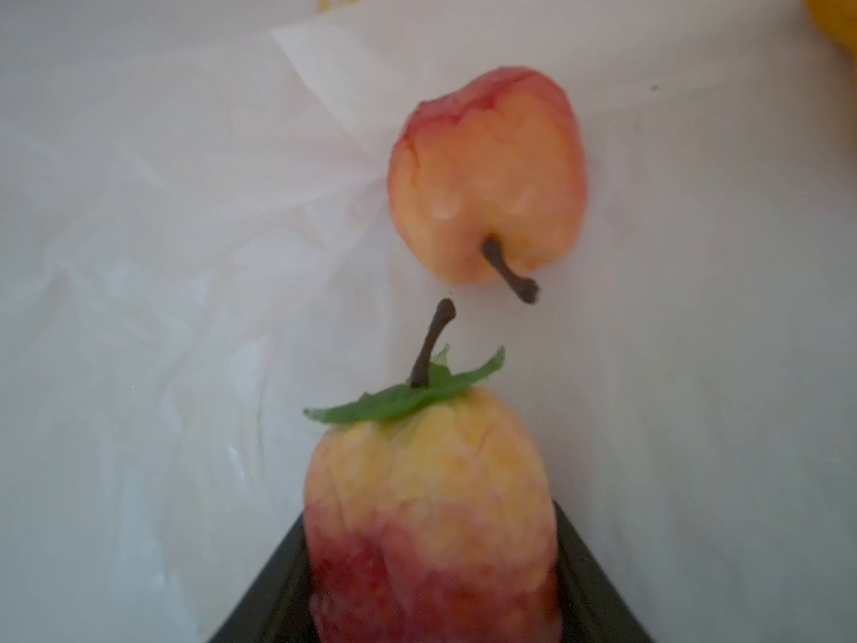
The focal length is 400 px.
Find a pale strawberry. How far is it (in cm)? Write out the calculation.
Pixel: (424, 473)
Endpoints: (306, 535), (555, 523)
Size in pixels = sqrt((555 - 306)^2 + (535 - 523)^2) = 249 px
Real size ≈ 4.3 cm
Depth = focal length * real size / size in pixels = 400 * 4.3 / 249 = 6.9 cm
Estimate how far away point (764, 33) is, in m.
0.12
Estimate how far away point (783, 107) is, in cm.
11.4
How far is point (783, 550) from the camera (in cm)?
8.5
